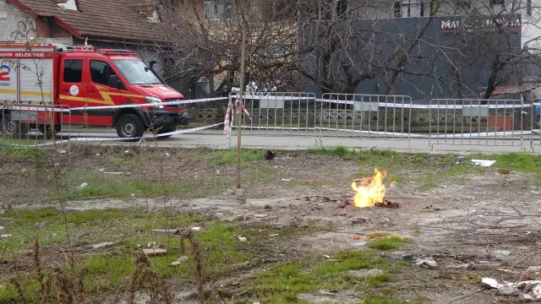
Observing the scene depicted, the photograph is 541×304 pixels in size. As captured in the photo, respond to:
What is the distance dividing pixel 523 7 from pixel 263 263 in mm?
19646

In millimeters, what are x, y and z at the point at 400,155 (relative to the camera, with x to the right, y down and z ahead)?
(2830, 83, 16625)

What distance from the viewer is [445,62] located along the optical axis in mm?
25812

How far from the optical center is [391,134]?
19.5m

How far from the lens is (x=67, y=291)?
193 inches

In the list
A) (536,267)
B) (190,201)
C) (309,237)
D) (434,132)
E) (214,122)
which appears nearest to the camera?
(536,267)

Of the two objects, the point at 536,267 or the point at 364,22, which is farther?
the point at 364,22

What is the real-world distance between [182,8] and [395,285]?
900 inches

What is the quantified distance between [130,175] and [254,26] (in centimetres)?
1207

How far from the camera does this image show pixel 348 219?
10.2 metres

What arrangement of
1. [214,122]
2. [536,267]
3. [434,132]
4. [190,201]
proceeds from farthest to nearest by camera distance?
1. [214,122]
2. [434,132]
3. [190,201]
4. [536,267]

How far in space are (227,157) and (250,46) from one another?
404 inches

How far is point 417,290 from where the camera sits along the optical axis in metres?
6.81

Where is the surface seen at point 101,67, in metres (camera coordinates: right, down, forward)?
(-4.61, -2.30, 20.86)

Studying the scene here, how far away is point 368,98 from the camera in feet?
67.5

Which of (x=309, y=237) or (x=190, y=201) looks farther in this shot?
(x=190, y=201)

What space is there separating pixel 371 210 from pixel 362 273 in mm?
3486

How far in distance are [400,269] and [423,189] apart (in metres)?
5.84

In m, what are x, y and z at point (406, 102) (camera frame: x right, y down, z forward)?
(4.01, -1.46, 22.52)

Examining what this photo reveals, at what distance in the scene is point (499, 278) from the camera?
713 centimetres

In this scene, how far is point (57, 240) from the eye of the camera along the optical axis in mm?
8758

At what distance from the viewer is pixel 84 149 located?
17.3 metres

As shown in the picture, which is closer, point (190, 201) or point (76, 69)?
point (190, 201)
